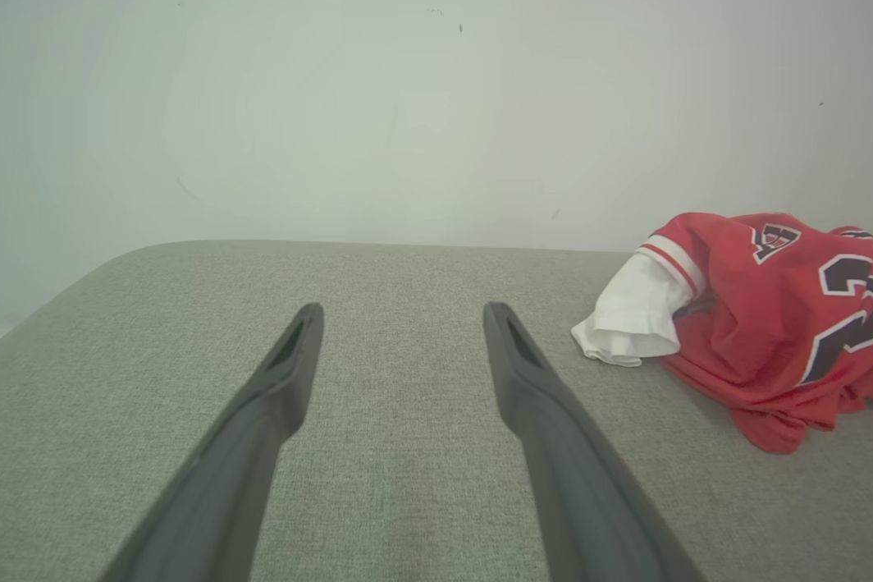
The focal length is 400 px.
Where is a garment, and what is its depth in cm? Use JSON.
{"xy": [797, 342], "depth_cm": 21.4}
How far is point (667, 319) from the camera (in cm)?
27.1
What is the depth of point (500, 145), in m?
0.601
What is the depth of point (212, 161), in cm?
59.9
